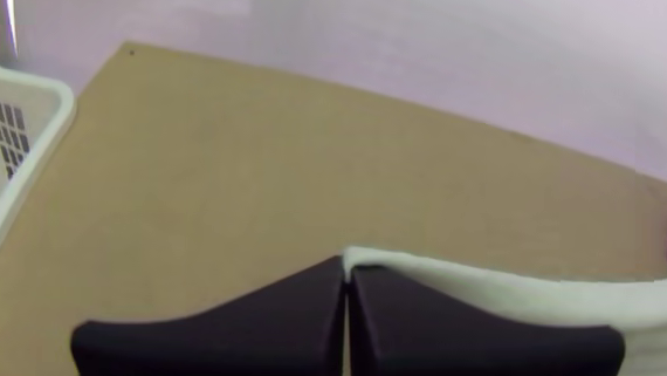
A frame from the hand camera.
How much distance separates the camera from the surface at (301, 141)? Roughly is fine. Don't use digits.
forty-three centimetres
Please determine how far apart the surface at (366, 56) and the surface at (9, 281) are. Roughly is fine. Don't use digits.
fifty-six centimetres
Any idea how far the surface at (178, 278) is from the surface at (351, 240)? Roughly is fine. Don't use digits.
sixteen centimetres
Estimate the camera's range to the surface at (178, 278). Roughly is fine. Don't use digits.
thirty centimetres
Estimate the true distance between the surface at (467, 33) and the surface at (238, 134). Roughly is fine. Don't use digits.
thirty-nine centimetres
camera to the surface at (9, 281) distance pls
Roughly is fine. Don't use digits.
twenty-five centimetres
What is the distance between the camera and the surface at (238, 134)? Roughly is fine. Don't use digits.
forty-two centimetres
